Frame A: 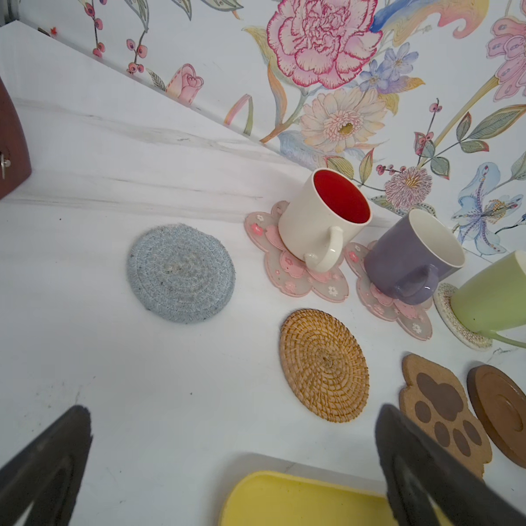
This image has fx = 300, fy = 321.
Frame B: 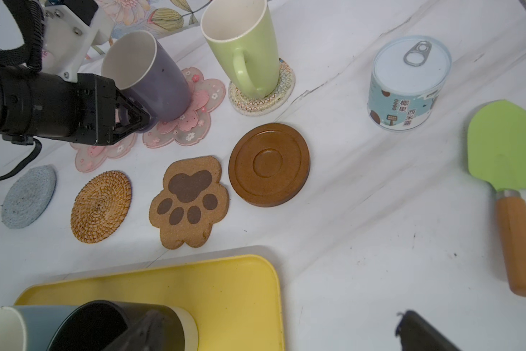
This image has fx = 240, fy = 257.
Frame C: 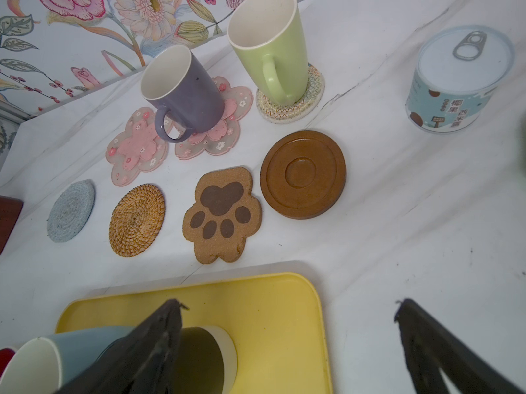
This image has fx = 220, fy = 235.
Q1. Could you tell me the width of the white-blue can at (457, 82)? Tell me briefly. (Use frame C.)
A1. For the white-blue can at (457, 82), the width is 7.5 centimetres.

